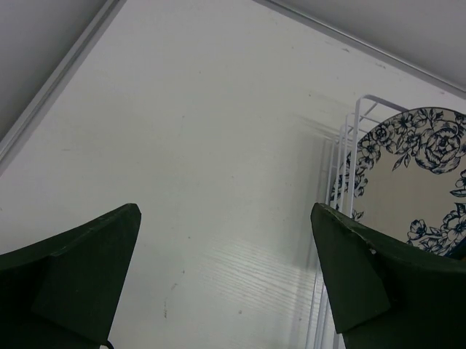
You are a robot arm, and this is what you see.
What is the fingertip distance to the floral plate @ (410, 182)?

28.4 cm

